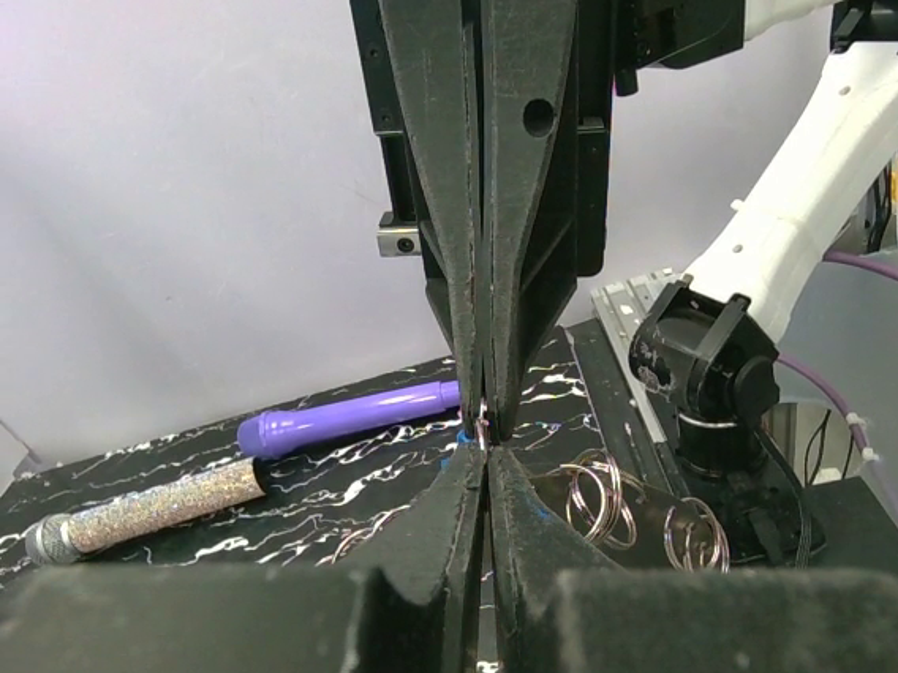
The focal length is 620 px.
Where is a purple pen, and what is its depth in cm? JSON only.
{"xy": [275, 433], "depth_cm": 61.7}
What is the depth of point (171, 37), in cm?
51.0
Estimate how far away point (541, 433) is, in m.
0.570
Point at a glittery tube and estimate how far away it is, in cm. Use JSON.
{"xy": [135, 514], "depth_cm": 58.4}
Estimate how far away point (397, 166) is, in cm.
20.1
